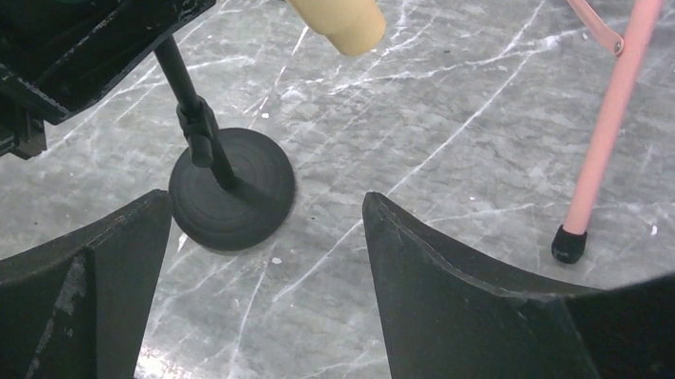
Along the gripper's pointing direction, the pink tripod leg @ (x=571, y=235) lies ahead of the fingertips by 6 cm.
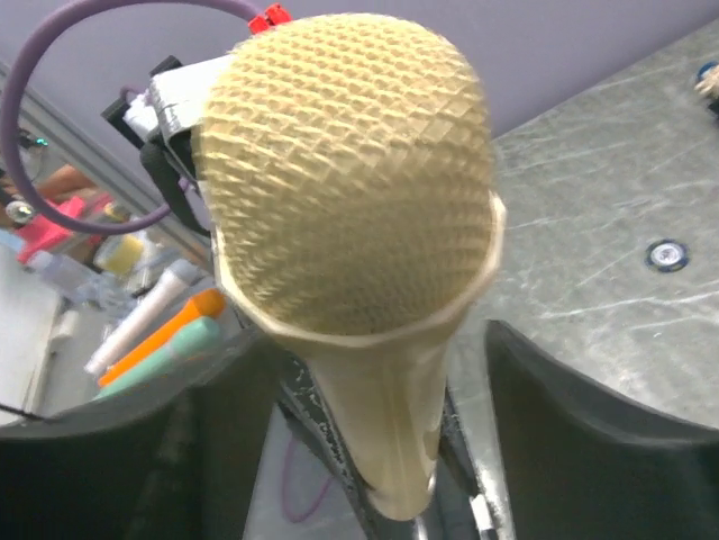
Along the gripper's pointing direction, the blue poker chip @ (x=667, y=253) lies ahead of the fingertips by 25 cm.
